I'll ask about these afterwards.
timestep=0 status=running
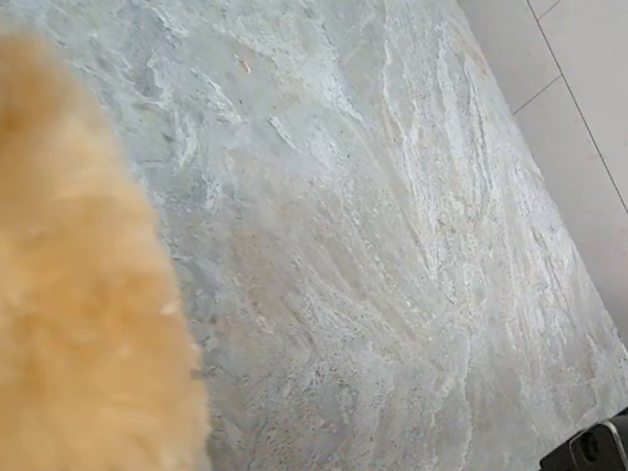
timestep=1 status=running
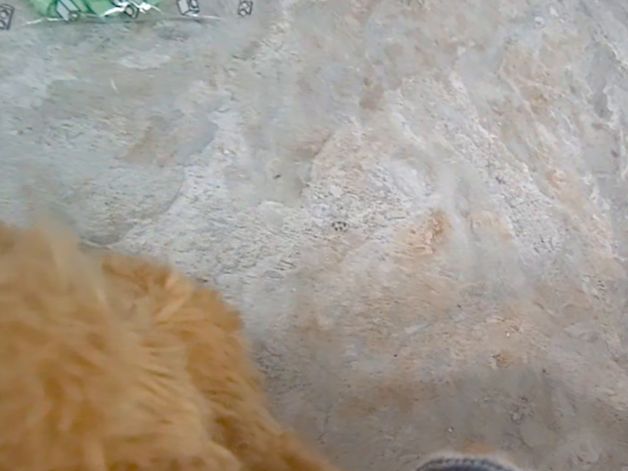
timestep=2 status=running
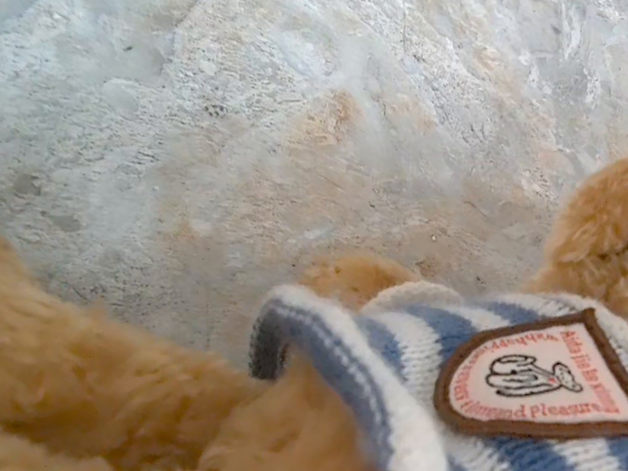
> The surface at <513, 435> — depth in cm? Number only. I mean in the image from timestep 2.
8.6
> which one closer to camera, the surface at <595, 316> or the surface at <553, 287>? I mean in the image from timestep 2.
surface at <595, 316>
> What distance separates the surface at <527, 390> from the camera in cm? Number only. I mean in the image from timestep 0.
45.7
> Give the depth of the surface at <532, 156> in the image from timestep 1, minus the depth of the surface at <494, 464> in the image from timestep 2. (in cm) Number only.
23.5
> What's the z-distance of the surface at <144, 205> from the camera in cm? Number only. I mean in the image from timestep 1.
24.4
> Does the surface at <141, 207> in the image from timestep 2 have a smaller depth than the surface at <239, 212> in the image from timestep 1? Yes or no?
Yes
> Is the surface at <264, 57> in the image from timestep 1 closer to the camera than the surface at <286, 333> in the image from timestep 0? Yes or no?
Yes
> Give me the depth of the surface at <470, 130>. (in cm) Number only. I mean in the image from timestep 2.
26.7
